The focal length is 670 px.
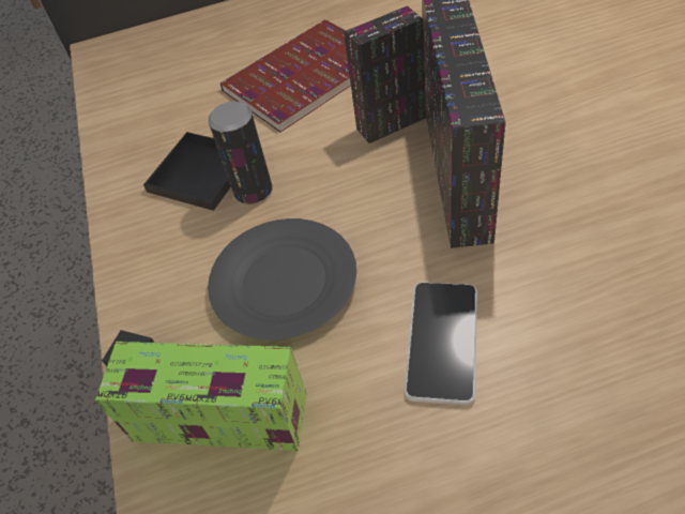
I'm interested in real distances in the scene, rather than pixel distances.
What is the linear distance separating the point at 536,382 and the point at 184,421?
1.153 ft

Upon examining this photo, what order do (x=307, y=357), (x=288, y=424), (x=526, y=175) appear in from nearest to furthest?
1. (x=288, y=424)
2. (x=307, y=357)
3. (x=526, y=175)

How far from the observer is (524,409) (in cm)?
66.4

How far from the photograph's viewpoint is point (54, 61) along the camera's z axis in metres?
2.369

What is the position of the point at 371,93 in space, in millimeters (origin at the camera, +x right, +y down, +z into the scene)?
(38, -212, 869)

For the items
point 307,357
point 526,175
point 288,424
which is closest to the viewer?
point 288,424

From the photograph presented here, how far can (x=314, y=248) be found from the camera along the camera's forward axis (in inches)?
32.11

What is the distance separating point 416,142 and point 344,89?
0.165 m

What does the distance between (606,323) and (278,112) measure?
0.534m

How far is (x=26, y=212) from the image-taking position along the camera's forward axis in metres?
1.902

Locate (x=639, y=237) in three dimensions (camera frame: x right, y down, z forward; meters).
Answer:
(0.345, -0.023, 0.777)

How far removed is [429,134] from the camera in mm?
917

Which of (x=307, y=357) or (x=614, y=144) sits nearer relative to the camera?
(x=307, y=357)

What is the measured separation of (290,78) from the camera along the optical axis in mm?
1018

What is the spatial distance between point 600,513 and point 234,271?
467 millimetres

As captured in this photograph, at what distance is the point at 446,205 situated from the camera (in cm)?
78.7

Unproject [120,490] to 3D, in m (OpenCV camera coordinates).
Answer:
(-0.219, 0.231, 0.661)

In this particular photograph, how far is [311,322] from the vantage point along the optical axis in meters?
0.741

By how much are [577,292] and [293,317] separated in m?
0.317

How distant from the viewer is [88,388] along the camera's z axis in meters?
1.517

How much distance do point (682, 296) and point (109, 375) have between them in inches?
23.55

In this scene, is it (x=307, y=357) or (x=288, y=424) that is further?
(x=307, y=357)
